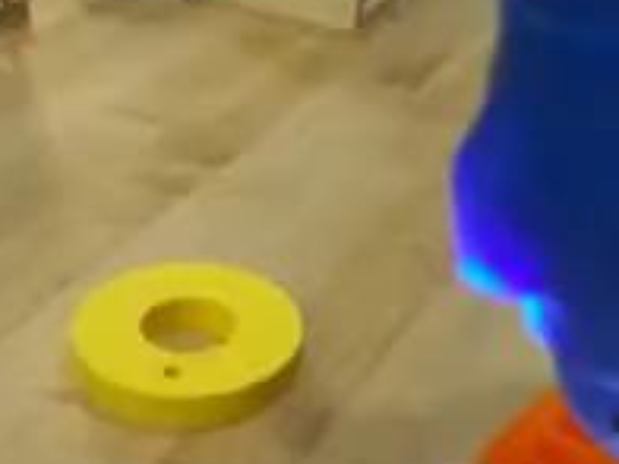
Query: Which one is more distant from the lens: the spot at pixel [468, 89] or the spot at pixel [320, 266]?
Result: the spot at pixel [468, 89]
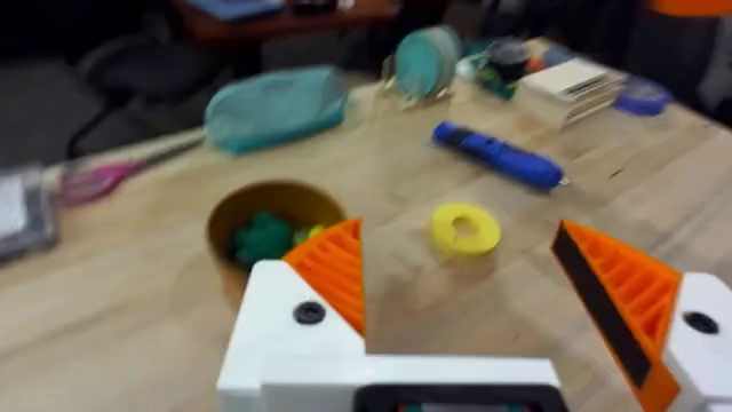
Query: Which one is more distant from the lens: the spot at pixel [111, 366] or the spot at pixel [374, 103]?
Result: the spot at pixel [374, 103]
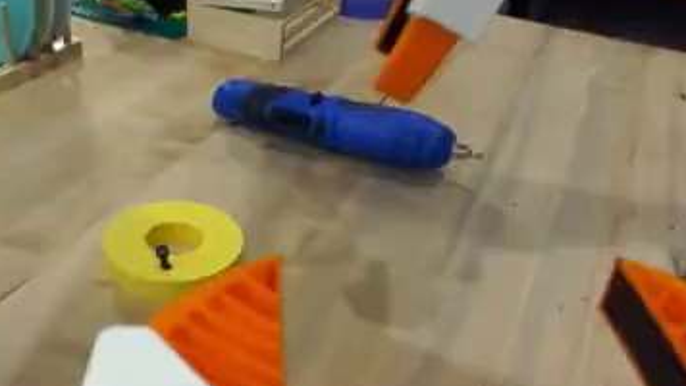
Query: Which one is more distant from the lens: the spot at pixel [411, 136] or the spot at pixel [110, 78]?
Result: the spot at pixel [110, 78]
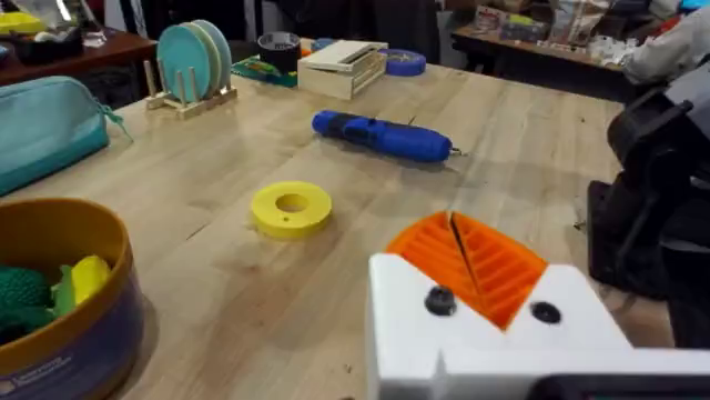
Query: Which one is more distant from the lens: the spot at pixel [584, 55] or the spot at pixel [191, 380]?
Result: the spot at pixel [584, 55]
